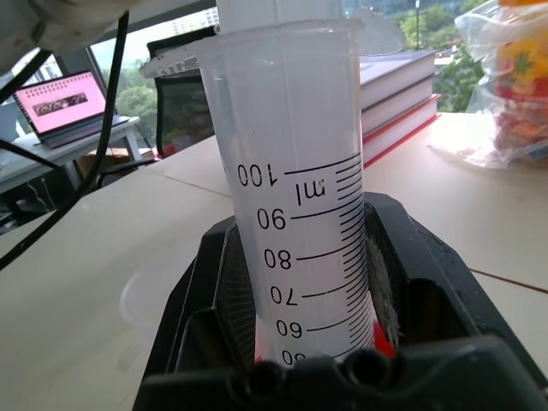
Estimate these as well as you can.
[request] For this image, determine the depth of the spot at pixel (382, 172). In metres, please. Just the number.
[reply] 0.435
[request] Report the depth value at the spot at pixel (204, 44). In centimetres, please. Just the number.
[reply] 6.6
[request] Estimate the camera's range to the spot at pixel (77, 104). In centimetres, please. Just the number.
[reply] 126.7
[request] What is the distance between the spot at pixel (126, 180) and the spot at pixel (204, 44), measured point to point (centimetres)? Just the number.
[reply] 55.6
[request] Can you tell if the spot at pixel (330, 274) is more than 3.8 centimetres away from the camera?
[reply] Yes
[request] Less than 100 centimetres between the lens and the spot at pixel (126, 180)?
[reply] Yes
